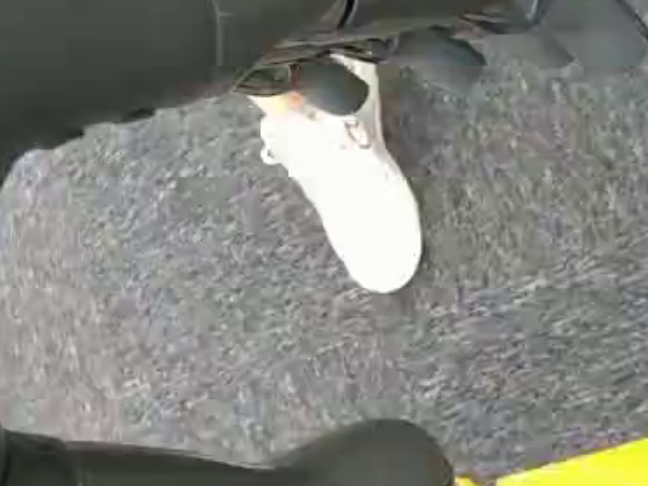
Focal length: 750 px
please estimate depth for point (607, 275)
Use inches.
24.3 inches
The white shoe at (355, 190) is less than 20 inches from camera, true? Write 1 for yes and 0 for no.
0
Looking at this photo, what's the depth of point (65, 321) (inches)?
45.0 inches
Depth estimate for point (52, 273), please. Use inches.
45.8 inches
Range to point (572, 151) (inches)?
25.1 inches
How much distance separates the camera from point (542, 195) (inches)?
25.9 inches
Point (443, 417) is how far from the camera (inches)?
28.6 inches
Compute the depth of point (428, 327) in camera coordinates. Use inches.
29.2 inches
